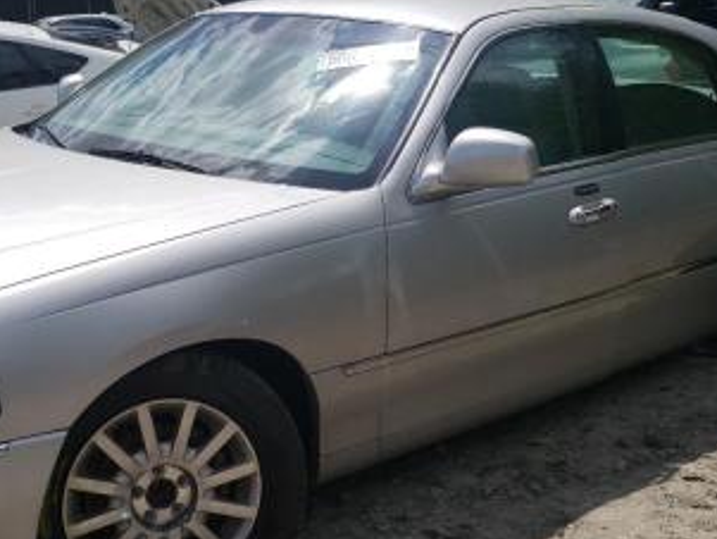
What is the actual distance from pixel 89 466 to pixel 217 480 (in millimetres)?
339

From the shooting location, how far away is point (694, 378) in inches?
197

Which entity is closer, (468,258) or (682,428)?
(468,258)

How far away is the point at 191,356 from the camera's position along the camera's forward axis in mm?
3127

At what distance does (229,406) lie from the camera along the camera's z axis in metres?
3.14

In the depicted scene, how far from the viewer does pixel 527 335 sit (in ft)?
13.2

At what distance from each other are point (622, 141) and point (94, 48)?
5.25 meters

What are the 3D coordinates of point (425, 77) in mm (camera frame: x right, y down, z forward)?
(194, -566, 3807)

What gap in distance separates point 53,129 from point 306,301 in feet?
4.93

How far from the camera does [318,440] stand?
3.45m

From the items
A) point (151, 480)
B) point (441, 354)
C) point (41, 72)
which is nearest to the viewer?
point (151, 480)

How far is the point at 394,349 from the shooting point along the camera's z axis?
140 inches

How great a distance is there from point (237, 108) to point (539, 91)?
39.0 inches

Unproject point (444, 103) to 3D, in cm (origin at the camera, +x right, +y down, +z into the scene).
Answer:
(25, -48, 375)

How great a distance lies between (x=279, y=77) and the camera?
156 inches

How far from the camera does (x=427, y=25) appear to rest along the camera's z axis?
4.03 meters

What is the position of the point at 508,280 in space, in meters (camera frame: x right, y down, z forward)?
(0.45, 0.03, 3.89)

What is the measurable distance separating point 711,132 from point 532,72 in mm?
1014

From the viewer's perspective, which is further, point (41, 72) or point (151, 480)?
point (41, 72)

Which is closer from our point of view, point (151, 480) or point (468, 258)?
point (151, 480)

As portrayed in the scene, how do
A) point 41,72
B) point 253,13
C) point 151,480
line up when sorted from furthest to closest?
point 41,72 > point 253,13 > point 151,480

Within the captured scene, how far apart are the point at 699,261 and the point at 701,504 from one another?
1128 mm

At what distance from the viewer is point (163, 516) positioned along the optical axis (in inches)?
122
